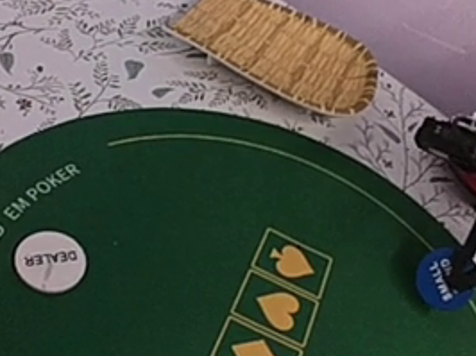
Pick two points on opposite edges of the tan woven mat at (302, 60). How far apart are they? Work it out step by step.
Real size: about 20.9 cm
Opposite edges: (192, 5), (373, 96)
Apparent size = sqrt((373 - 192)^2 + (96 - 5)^2) = 203 px
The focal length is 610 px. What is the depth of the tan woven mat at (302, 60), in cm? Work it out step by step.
Depth = focal length * real size / apparent size = 610 * 20.9 / 203 = 62.8 cm
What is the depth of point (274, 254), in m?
0.451
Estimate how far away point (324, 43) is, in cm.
65.4
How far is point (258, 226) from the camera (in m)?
0.466
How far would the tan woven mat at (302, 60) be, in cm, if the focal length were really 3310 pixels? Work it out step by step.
Depth = focal length * real size / apparent size = 3310 * 20.9 / 203 = 340.8 cm
